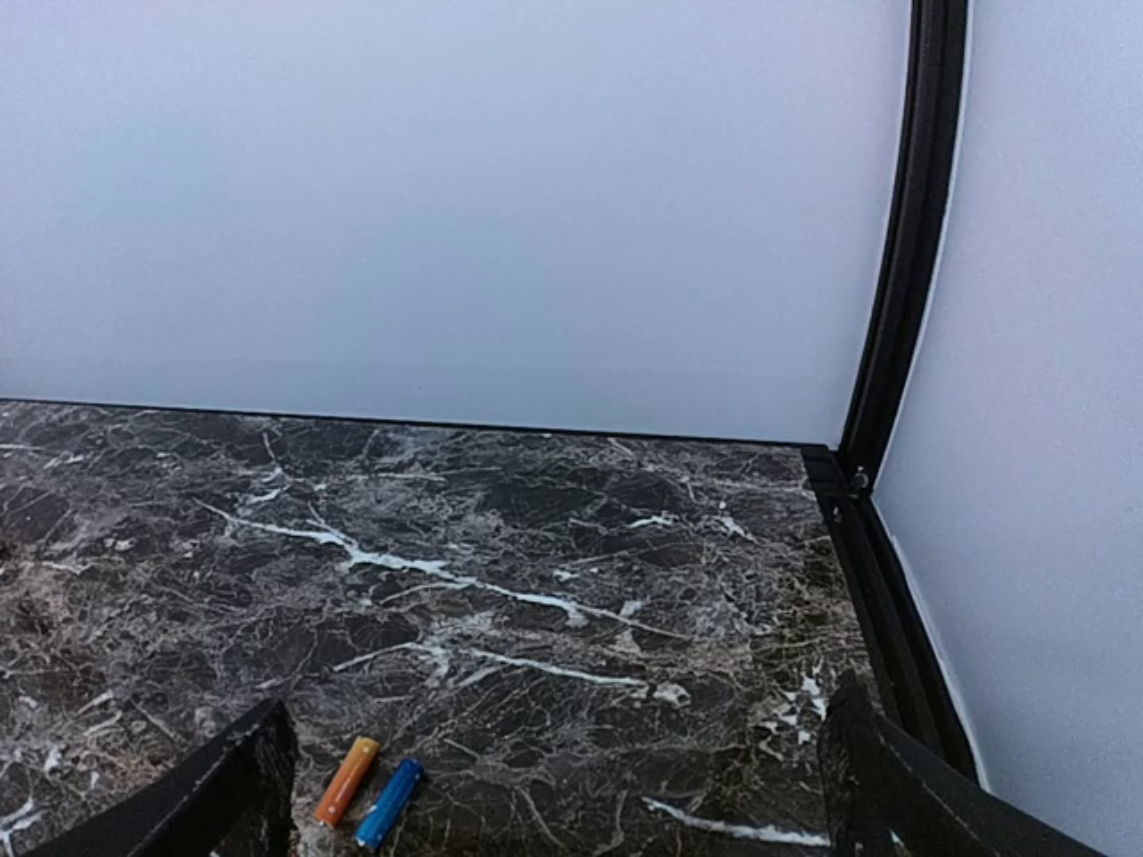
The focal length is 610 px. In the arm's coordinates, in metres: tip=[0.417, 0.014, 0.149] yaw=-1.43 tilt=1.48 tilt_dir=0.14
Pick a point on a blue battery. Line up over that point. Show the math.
Blue battery: at (375, 829)
Going straight down, the gripper lands: below the image
Gap right in the image ≈ -0.065 m
Gap up in the image ≈ 0.032 m
Image right, in the arm's axes = (cos(yaw), sin(yaw)) = (cos(-1.43), sin(-1.43)) = (0.140, -0.990)
Image up, in the arm's axes = (-sin(yaw), cos(yaw)) = (0.990, 0.140)
Move = gap right × image right + gap up × image up = -0.065 × (0.140, -0.990) + 0.032 × (0.990, 0.140) = (0.023, 0.069) m
Target = tip + move = (0.417, 0.014) + (0.023, 0.069) = (0.440, 0.083) m
Length of the move = √(0.023² + 0.069²) = 0.073 m
Lined up before moving (within 0.02 m)? 0.073 ≥ 0.02, so no
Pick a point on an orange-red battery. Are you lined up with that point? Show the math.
Orange-red battery: at (340, 793)
Going straight down, the gripper lands: below the image
Gap right in the image ≈ -0.083 m
Gap up in the image ≈ 0.047 m
Image right, in the arm's axes = (cos(yaw), sin(yaw)) = (cos(-1.43), sin(-1.43)) = (0.140, -0.990)
Image up, in the arm's axes = (-sin(yaw), cos(yaw)) = (0.990, 0.140)
Move = gap right × image right + gap up × image up = -0.083 × (0.140, -0.990) + 0.047 × (0.990, 0.140) = (0.035, 0.089) m
Target = tip + move = (0.417, 0.014) + (0.035, 0.089) = (0.452, 0.103) m
Length of the move = √(0.035² + 0.089²) = 0.096 m
Lined up (within 0.02 m)? 0.096 ≥ 0.02, so no
